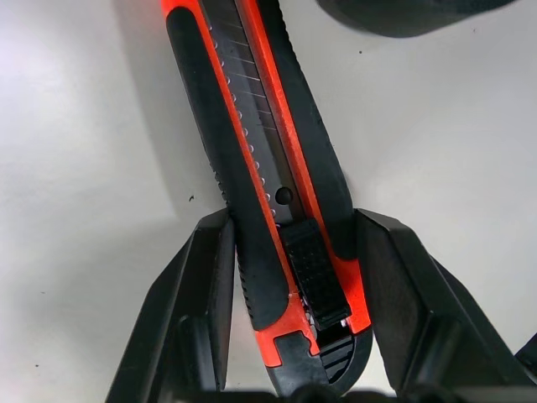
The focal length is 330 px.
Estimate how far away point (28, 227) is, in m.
0.09
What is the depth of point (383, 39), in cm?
11.1
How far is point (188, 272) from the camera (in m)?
0.07
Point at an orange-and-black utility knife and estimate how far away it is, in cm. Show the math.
Pixel: (269, 150)
Endpoints: (227, 203), (340, 171)
Apparent size = √((340 - 227)² + (203 - 171)²) = 117 px
Real size ≈ 3.4 cm
Distance = focal length × real size / apparent size = 330 × 3.4 / 117 = 9.6 cm
